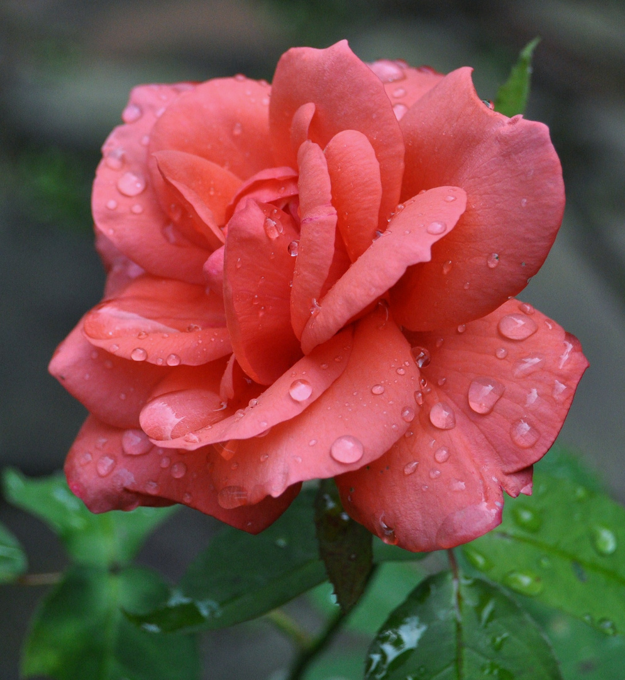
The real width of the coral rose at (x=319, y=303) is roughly 84 mm.
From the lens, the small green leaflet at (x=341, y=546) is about 177 mm away.
